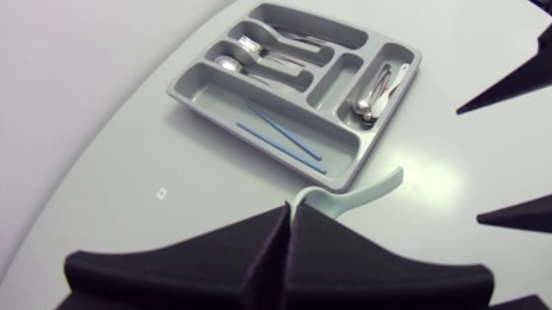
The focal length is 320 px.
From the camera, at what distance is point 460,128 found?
0.410 metres

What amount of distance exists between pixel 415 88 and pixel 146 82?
0.553 meters

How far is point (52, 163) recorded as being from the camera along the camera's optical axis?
0.559 meters

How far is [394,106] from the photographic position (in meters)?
0.428

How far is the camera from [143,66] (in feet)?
2.172

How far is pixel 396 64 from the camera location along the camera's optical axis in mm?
496

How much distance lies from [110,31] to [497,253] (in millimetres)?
768

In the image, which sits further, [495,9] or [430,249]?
[495,9]

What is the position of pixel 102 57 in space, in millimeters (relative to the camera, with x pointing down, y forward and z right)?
(-194, 567, -369)

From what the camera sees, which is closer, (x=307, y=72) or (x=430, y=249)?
(x=430, y=249)

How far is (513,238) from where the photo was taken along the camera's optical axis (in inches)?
12.22

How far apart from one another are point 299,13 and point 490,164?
43.6 centimetres

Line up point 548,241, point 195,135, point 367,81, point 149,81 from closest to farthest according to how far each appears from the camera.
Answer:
1. point 548,241
2. point 367,81
3. point 195,135
4. point 149,81

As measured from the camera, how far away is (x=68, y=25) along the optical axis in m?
0.474

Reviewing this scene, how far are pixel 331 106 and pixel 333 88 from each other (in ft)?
0.118

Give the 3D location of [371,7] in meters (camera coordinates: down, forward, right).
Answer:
(-0.315, 0.599, 0.202)

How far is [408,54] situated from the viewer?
1.555 feet

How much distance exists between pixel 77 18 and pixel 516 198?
797mm

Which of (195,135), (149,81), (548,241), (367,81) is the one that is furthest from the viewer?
(149,81)

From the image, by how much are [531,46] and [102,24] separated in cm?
86.8

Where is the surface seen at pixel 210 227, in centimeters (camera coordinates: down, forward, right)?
(10.4, 44.0, -9.5)

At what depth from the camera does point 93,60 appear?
1.820 feet

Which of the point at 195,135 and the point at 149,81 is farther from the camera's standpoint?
the point at 149,81
